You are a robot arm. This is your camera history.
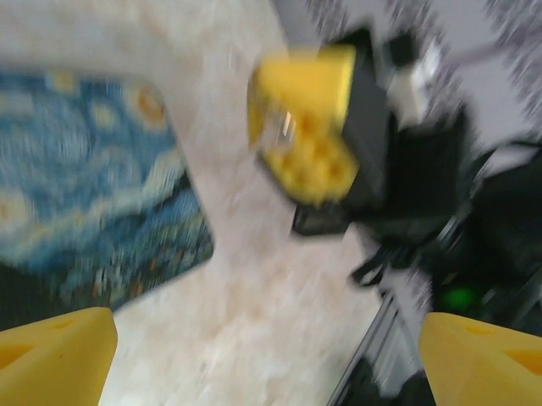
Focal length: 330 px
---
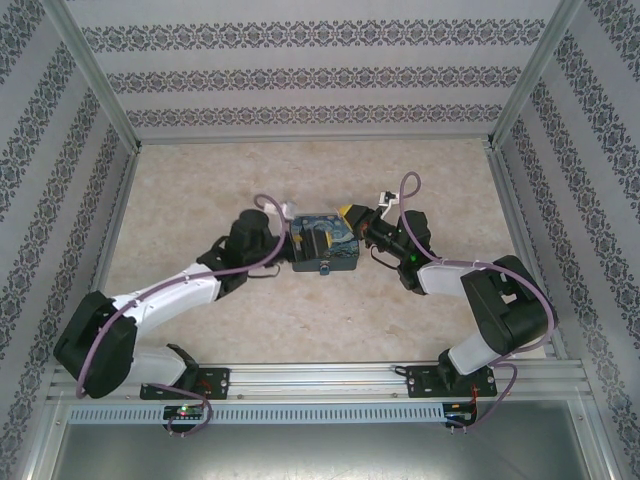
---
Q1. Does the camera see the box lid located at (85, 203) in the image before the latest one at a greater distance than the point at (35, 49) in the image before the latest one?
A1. no

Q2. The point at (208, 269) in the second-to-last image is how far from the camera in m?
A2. 0.320 metres

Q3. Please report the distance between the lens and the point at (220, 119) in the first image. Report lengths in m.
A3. 0.402 metres

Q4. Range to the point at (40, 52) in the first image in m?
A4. 0.248 metres

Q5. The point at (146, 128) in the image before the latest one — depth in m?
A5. 0.212 metres

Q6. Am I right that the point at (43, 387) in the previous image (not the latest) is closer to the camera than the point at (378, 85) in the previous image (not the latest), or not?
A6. yes

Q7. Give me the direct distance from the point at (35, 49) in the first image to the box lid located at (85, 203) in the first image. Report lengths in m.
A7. 0.161 metres

